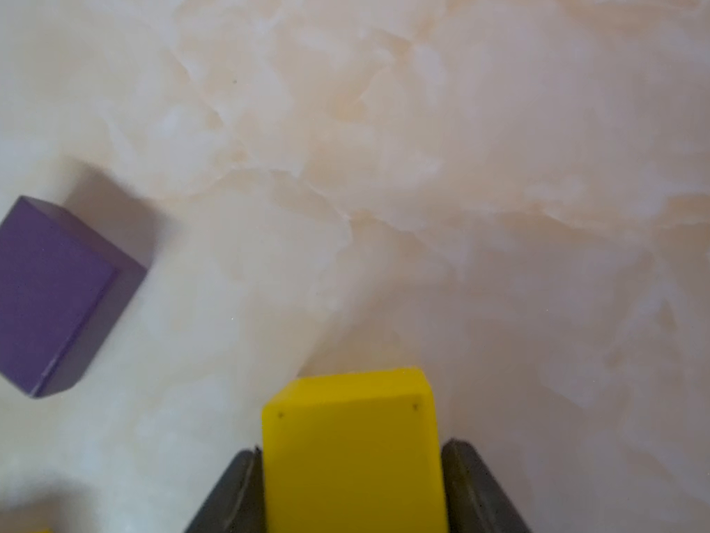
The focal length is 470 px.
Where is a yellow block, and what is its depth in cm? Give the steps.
Location: (354, 483)
Endpoints: (265, 500), (443, 486)
Size in the image = √((443 - 265)² + (500 - 486)²) = 179 px
True size ≈ 3.1 cm
Distance from the camera = focal length · true size / size in the image = 470 · 3.1 / 179 = 8.1 cm
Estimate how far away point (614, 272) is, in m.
0.11
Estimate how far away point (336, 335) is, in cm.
11.0
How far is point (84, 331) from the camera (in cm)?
10.1
